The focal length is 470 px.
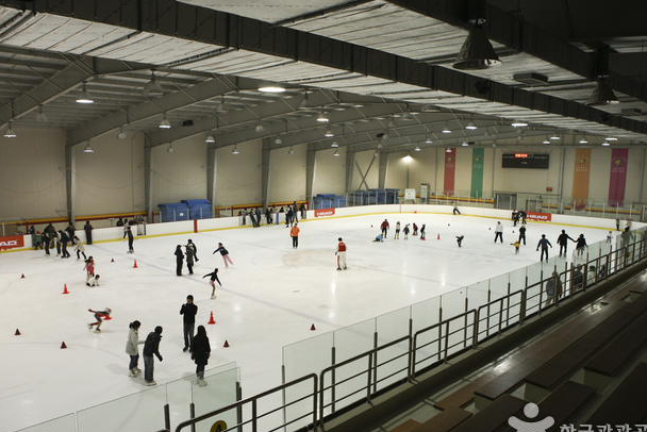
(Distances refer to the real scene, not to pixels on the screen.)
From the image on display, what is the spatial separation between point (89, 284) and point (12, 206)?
639 inches

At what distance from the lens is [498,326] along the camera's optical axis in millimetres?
9044

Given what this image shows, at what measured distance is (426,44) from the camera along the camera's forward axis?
696cm

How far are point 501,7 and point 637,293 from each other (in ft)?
23.2

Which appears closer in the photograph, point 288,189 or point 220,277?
point 220,277

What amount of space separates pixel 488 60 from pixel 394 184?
171 feet

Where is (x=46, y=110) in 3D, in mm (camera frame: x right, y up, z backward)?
(-14627, 5580, -24323)

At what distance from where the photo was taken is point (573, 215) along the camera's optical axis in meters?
38.0

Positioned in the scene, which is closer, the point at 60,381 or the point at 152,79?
the point at 60,381

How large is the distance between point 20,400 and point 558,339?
961cm

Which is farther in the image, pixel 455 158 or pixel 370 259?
pixel 455 158

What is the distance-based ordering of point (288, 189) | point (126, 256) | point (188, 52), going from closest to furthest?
point (188, 52) < point (126, 256) < point (288, 189)

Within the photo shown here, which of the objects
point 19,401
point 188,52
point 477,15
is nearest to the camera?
point 477,15

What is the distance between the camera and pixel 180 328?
12.4m

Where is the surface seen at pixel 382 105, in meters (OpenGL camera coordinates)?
(3.42, 6.39, -27.33)

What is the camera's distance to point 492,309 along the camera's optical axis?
9266 millimetres

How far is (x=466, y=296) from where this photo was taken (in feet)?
27.3

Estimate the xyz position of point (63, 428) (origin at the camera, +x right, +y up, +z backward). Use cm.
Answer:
(-229, -187, -402)

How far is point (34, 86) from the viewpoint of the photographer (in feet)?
65.3

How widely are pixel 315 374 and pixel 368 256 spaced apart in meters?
17.0

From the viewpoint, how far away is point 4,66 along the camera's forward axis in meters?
16.5

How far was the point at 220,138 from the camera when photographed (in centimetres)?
3703

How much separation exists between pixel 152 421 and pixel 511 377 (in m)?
4.55
